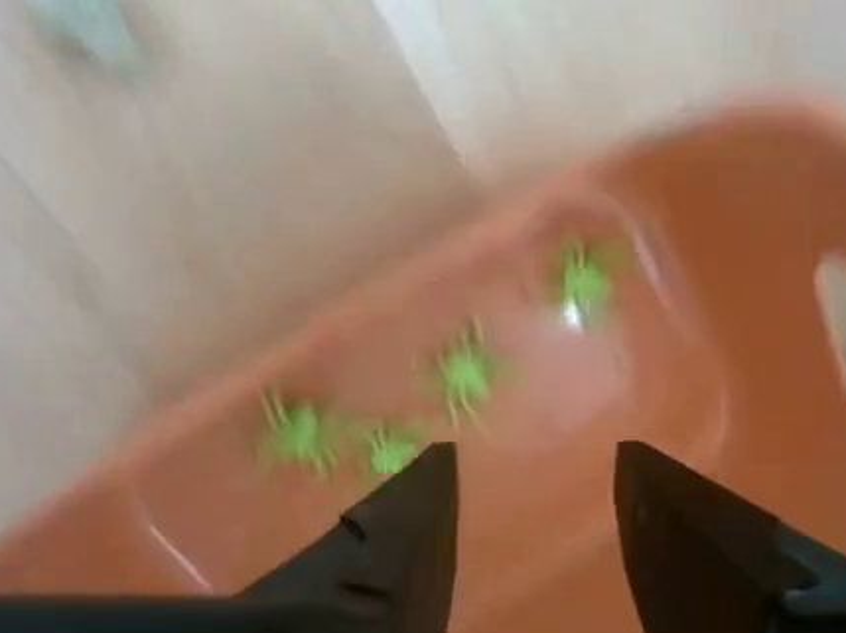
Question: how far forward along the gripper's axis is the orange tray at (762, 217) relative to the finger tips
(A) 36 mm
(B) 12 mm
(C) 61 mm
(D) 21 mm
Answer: (C)

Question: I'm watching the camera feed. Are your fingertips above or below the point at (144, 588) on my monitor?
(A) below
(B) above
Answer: (B)

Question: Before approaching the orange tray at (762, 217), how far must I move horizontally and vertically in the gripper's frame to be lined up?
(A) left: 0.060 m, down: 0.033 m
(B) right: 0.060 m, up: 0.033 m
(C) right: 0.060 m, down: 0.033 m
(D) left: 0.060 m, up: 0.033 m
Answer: (B)

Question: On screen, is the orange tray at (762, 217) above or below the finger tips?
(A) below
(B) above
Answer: (B)

